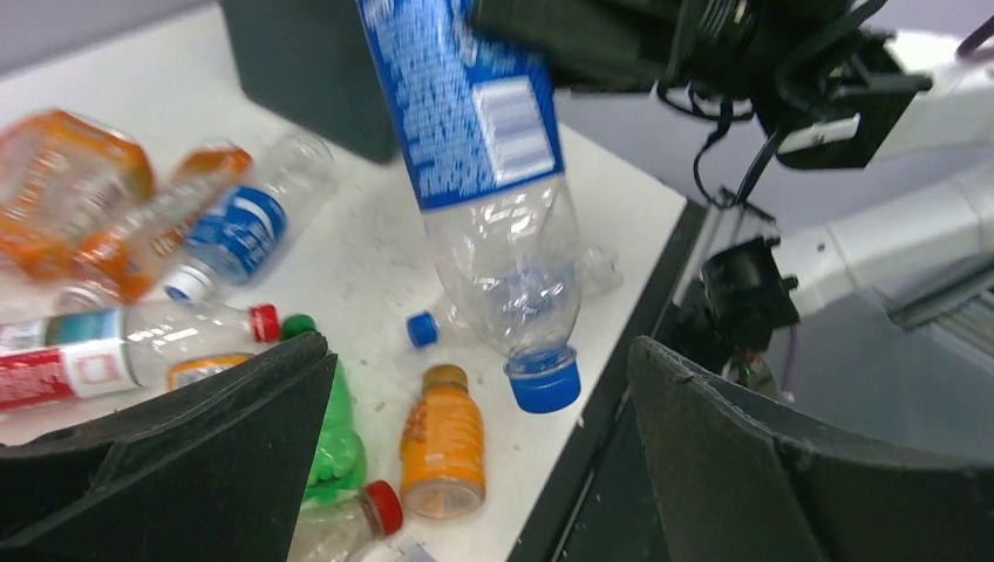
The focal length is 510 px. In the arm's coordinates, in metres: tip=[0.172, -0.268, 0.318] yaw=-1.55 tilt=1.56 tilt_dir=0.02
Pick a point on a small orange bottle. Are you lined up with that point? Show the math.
Small orange bottle: pixel (443, 485)
Spot straight below the gripper: (380, 552)
Error right in the image ≈ 0.033 m
Error up in the image ≈ 0.032 m
Image right, in the arm's axes = (cos(yaw), sin(yaw)) = (cos(-1.55), sin(-1.55)) = (0.021, -1.000)
Image up, in the arm's axes = (-sin(yaw), cos(yaw)) = (1.000, 0.021)
Move = error right × image right + error up × image up = 0.033 × (0.021, -1.000) + 0.032 × (1.000, 0.021) = (0.033, -0.032) m
Goal = tip + move = (0.172, -0.268) + (0.033, -0.032) = (0.205, -0.300) m
Distance to move = √(0.033² + (-0.032)²) = 0.046 m
Lined up (within 0.02 m)? 0.046 ≥ 0.02, so no
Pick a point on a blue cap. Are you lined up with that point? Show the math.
Blue cap: pixel (546, 392)
Spot straight below the gripper: (380, 552)
Error right in the image ≈ 0.042 m
Error up in the image ≈ 0.018 m
Image right, in the arm's axes = (cos(yaw), sin(yaw)) = (cos(-1.55), sin(-1.55)) = (0.021, -1.000)
Image up, in the arm's axes = (-sin(yaw), cos(yaw)) = (1.000, 0.021)
Move = error right × image right + error up × image up = 0.042 × (0.021, -1.000) + 0.018 × (1.000, 0.021) = (0.019, -0.042) m
Goal = tip + move = (0.172, -0.268) + (0.019, -0.042) = (0.191, -0.310) m
Distance to move = √(0.019² + (-0.042)²) = 0.046 m
Lined up (within 0.02 m)? 0.046 ≥ 0.02, so no
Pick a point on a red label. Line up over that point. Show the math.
Red label: pixel (32, 371)
Spot straight below the gripper: (380, 552)
Error right in the image ≈ -0.250 m
Error up in the image ≈ 0.083 m
Image right, in the arm's axes = (cos(yaw), sin(yaw)) = (cos(-1.55), sin(-1.55)) = (0.021, -1.000)
Image up, in the arm's axes = (-sin(yaw), cos(yaw)) = (1.000, 0.021)
Move = error right × image right + error up × image up = -0.250 × (0.021, -1.000) + 0.083 × (1.000, 0.021) = (0.078, 0.252) m
Goal = tip + move = (0.172, -0.268) + (0.078, 0.252) = (0.250, -0.016) m
Distance to move = √(0.078² + 0.252²) = 0.264 m
Lined up before the move (within 0.02 m)? 0.264 ≥ 0.02, so no
